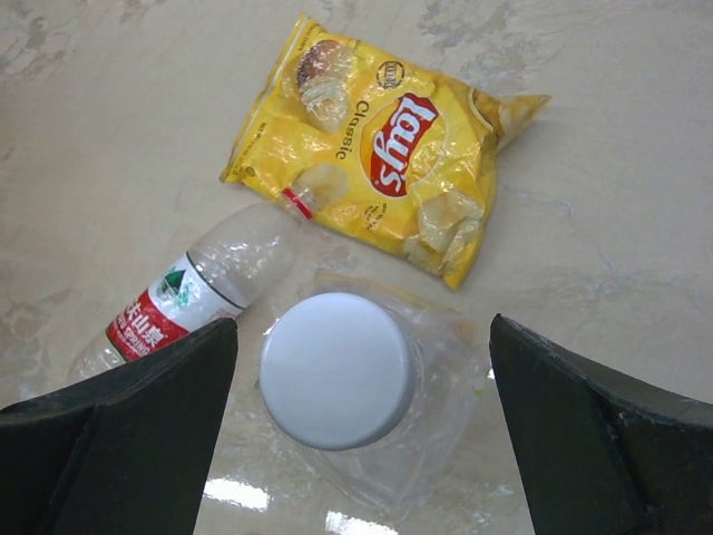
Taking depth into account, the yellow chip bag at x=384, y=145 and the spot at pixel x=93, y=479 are 31.3 centimetres apart.
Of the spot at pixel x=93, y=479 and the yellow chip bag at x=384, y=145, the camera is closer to the spot at pixel x=93, y=479.
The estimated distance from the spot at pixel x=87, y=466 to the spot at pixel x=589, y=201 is 35.9 centimetres.
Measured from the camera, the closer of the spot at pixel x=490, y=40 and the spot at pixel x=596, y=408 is the spot at pixel x=596, y=408.
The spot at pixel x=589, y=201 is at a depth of 33.9 centimetres.
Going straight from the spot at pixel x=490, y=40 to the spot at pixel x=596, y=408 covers 40.1 centimetres.
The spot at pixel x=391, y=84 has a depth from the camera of 36.1 centimetres.
